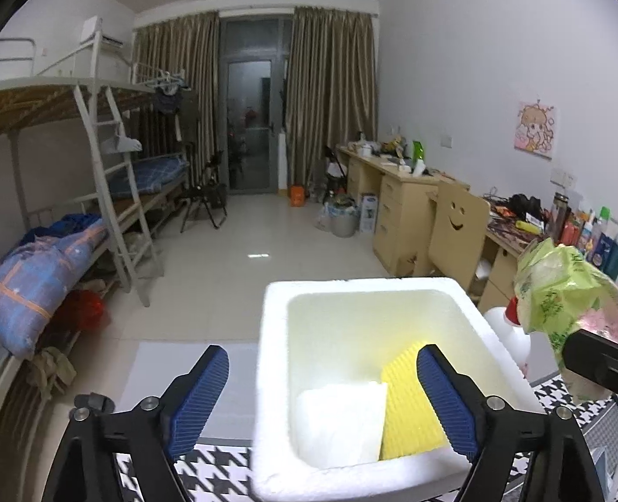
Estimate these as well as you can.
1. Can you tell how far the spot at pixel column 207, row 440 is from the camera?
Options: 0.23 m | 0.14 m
0.23 m
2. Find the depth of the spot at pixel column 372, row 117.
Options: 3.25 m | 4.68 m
3.25 m
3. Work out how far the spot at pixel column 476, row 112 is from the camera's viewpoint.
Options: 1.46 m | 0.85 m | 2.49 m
1.46 m
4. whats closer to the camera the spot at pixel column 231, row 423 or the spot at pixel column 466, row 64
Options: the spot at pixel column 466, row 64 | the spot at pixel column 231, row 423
the spot at pixel column 231, row 423
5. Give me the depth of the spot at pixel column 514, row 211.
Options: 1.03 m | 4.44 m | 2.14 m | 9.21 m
1.03 m
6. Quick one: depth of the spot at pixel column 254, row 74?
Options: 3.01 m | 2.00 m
3.01 m
